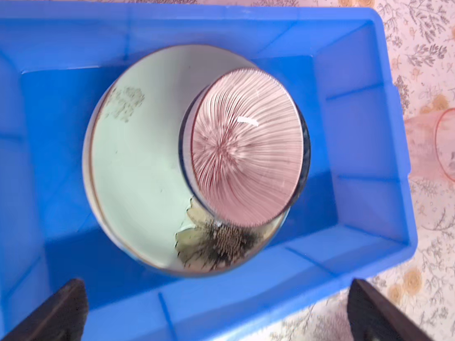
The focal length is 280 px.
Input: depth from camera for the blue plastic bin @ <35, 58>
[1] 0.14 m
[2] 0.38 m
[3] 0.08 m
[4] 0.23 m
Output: [4] 0.23 m
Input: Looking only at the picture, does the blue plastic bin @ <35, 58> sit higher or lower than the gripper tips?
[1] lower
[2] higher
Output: [2] higher
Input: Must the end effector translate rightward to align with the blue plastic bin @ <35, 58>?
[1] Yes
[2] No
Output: [2] No
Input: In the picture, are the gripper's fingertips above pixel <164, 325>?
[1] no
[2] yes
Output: [2] yes
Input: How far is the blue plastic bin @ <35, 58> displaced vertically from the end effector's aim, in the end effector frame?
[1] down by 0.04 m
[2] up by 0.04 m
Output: [2] up by 0.04 m
